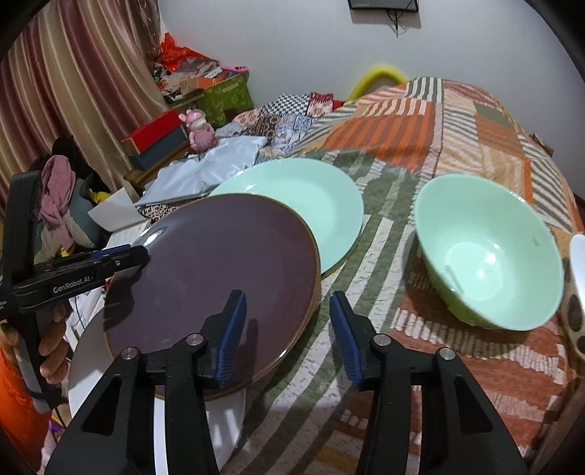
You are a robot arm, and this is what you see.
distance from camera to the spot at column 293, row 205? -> about 9.6 in
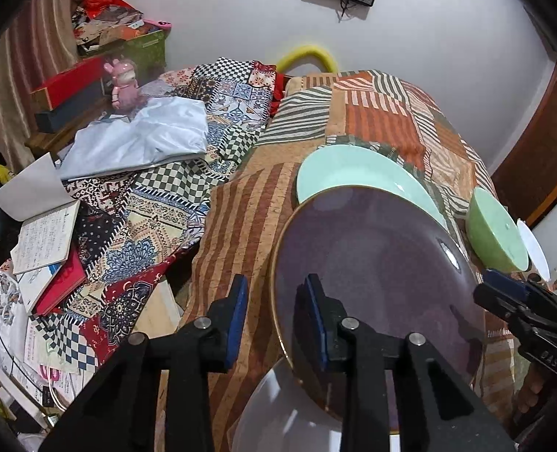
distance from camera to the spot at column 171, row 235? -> about 15.3 in
